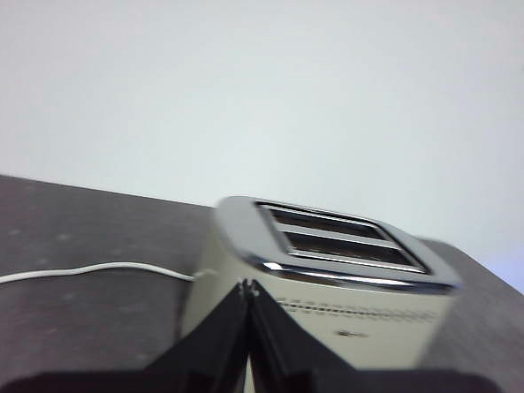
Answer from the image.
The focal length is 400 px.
required lateral move for the toaster located at 330,283: Right
end effector approach offset of the toaster located at 330,283: 7 inches
